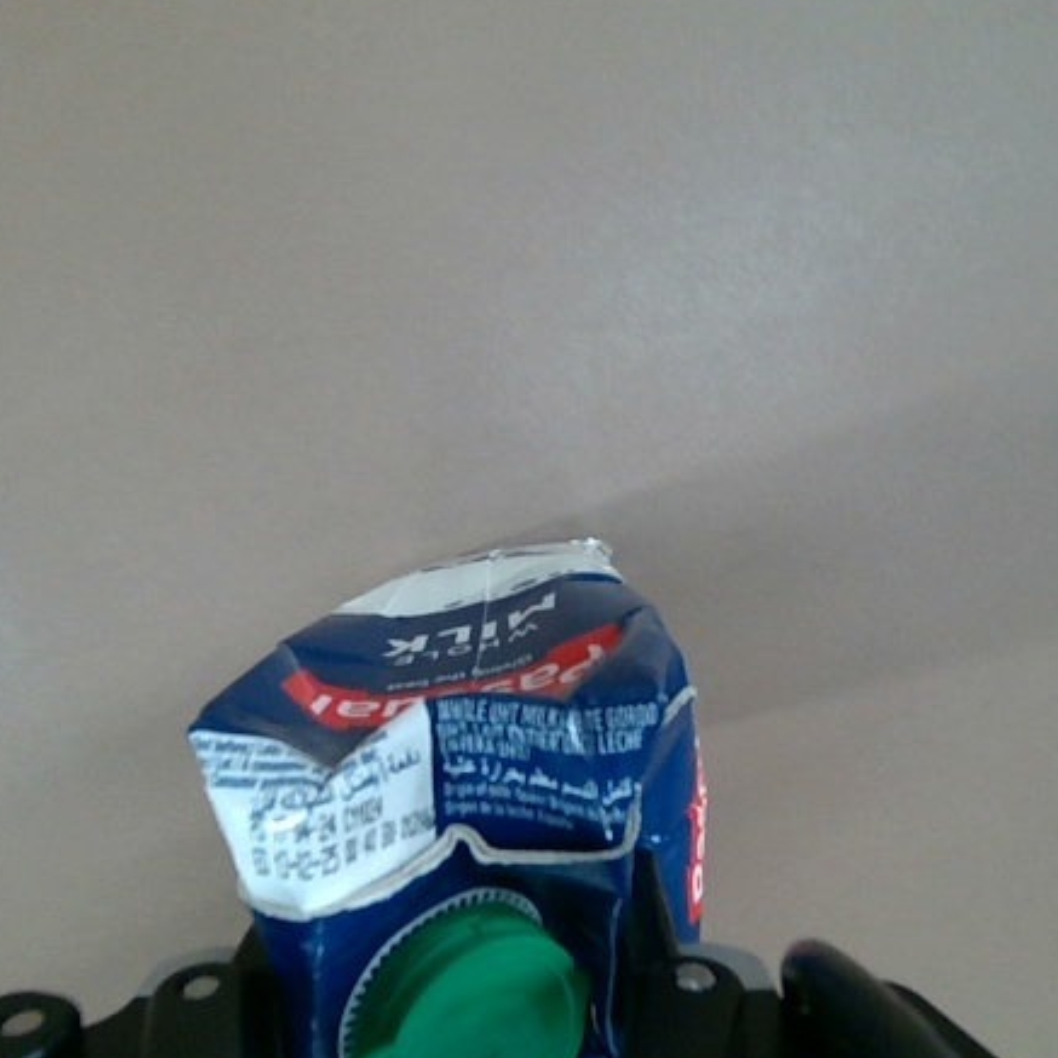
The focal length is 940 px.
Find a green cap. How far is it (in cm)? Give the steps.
Position in the image: (470, 1018)
Endpoints: (352, 1016), (584, 1016)
Apparent span = 584 − 352 = 232 px
Actual span ≈ 3.1 cm
Depth = focal length × actual span / apparent span = 940 × 3.1 / 232 = 12.6 cm
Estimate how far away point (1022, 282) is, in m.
0.30
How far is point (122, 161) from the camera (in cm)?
32.0
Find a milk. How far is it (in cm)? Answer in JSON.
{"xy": [456, 732], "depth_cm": 12.6}
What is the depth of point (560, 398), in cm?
31.8
